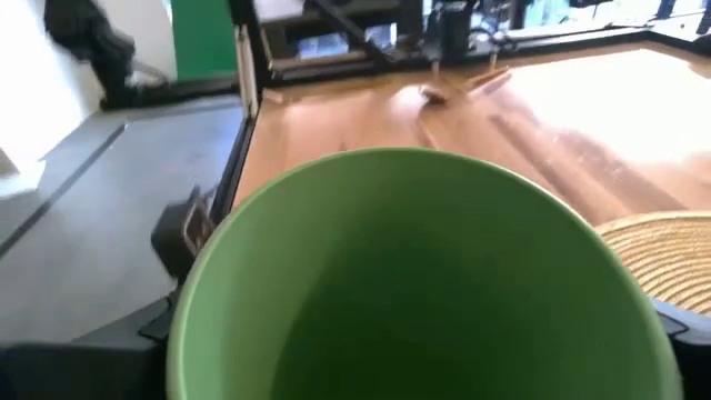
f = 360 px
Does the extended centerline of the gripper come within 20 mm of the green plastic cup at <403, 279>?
yes
